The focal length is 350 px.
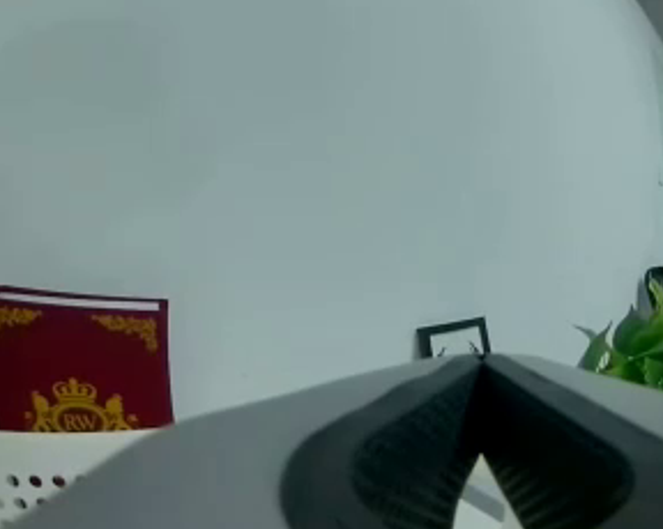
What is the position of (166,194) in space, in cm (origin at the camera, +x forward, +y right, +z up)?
(42.1, -19.5, 7.4)

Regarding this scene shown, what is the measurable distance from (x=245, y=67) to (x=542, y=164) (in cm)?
66.9

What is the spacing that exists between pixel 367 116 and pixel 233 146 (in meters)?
0.20

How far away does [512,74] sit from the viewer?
24.86 inches

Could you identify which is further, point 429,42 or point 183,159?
point 429,42

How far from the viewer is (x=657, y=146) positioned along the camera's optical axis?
3.717ft

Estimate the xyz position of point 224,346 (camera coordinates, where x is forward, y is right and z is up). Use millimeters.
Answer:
(463, -134, -101)

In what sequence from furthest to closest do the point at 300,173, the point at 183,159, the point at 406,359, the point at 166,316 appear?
the point at 406,359 → the point at 300,173 → the point at 183,159 → the point at 166,316

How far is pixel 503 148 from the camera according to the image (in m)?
0.63

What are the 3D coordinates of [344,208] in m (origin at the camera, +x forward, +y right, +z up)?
(0.510, 0.016, 0.080)

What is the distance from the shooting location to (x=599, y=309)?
0.87 metres

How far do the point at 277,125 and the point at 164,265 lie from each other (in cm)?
22.0

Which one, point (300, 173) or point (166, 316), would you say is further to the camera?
point (300, 173)

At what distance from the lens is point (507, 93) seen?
0.63 metres

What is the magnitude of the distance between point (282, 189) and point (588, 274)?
87.0 centimetres

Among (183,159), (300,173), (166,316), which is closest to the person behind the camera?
(166,316)

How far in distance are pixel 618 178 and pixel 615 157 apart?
0.08 metres

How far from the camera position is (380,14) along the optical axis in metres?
0.49

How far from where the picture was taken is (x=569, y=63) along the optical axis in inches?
29.11

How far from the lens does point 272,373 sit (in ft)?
1.60

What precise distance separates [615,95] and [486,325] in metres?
1.07

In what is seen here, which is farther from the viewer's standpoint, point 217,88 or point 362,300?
point 362,300

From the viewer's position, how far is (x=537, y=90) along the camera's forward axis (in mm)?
676
